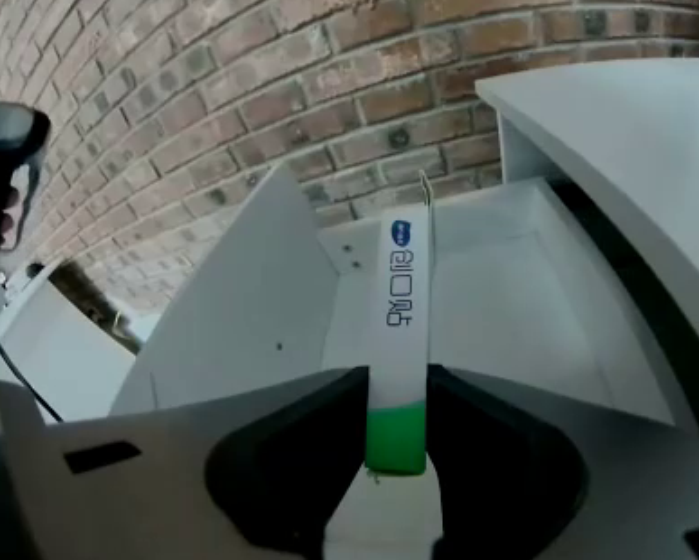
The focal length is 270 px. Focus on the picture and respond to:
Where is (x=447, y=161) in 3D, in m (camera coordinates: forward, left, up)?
(0.415, -0.164, 0.201)

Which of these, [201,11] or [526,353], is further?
[201,11]

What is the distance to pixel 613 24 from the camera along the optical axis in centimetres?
17.7

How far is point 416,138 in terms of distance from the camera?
1.294 feet

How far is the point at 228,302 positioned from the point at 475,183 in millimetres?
433

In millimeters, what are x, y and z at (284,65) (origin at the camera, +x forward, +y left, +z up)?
(337, 111, 315)

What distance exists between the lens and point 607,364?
0.568 ft

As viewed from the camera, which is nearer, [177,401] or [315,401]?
[315,401]

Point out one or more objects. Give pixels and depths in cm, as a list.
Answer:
- tube (400, 298): 11.3 cm

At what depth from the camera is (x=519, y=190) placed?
10.62 inches

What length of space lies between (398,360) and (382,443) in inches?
1.27

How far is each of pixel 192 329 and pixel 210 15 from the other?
0.445m

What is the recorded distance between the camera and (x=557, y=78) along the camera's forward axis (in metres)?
0.163

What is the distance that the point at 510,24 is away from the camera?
0.234 metres

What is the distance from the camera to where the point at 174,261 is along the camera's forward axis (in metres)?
0.727

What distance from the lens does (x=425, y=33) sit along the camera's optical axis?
0.272 m

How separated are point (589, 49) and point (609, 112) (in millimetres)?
327

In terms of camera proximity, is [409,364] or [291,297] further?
[291,297]
